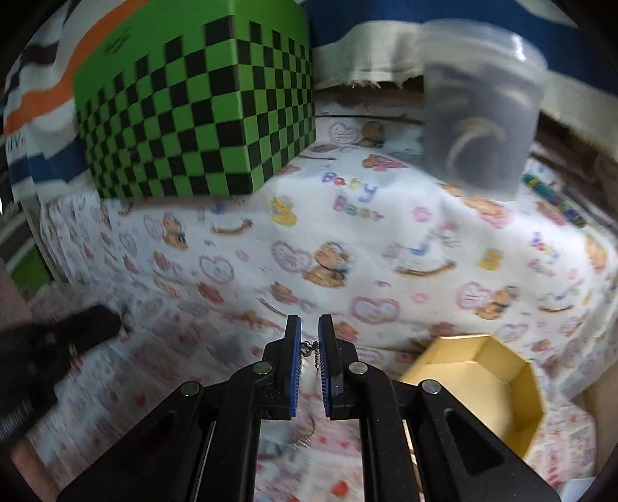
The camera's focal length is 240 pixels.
The distance from the camera to pixel (x=236, y=136) comes out to 9.3 cm.
From the viewpoint of this photo, pixel (x=447, y=307) is 14.7 cm away.
The distance from the camera to pixel (x=167, y=208) comes out to 16.1 cm.
In this image, the depth of pixel (x=270, y=270) is roughly 17.2 cm.
Going straight from pixel (x=236, y=136) to pixel (x=270, y=270) covers 10.2 cm.
Seen from the camera, of pixel (x=158, y=158) and pixel (x=293, y=290) the further one is pixel (x=293, y=290).
The vector from pixel (x=167, y=208) to pixel (x=192, y=405) has a length of 15.6 cm.
